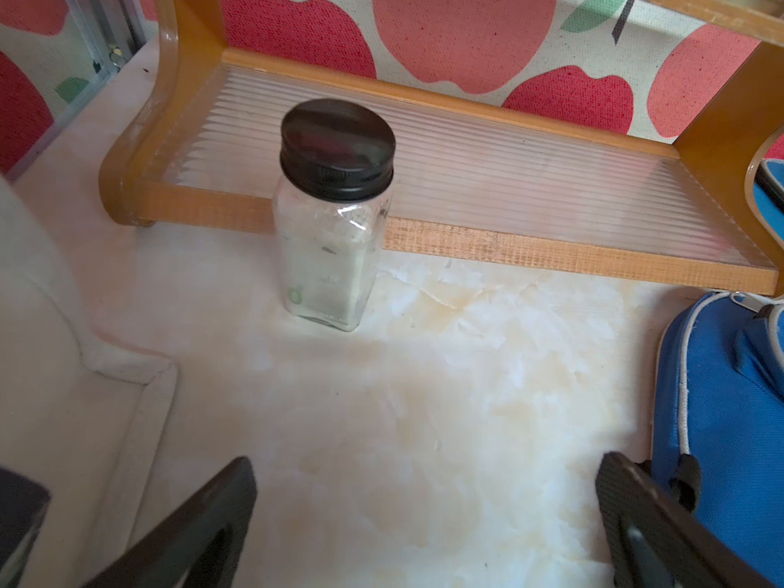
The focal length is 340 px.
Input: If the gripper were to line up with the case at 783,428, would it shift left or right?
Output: Right
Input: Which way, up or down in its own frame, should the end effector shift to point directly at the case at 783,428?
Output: Down
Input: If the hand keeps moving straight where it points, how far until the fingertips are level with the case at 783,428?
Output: 6.4 cm
